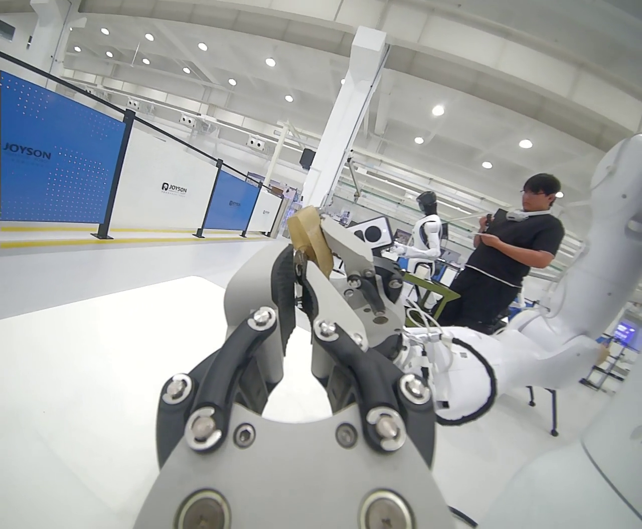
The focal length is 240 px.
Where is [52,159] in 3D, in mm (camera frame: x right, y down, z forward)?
(-1955, -845, 1710)

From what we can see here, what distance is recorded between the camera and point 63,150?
1.741 m

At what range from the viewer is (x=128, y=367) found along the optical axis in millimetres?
354

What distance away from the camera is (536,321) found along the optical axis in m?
0.382

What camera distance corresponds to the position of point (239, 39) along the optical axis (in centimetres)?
519.4

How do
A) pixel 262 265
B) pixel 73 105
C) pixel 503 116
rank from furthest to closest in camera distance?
1. pixel 503 116
2. pixel 73 105
3. pixel 262 265

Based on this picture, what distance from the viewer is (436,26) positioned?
3.477m

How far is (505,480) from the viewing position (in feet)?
4.190

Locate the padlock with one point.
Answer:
[311,240]

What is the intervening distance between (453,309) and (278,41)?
20.934 feet

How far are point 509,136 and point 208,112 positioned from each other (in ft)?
25.471

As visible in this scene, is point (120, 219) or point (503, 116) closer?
point (120, 219)

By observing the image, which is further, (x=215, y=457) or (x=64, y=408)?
(x=64, y=408)

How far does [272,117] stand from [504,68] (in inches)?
216.72

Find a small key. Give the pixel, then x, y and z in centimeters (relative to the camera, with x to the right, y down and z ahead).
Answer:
(299,257), at (-0.3, -0.6, 15.5)

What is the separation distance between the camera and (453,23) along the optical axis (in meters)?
3.380

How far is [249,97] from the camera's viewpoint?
6871 millimetres

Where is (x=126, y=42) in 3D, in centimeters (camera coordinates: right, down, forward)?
(-473.5, -602.9, 578.3)

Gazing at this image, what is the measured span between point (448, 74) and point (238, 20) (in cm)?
456.3
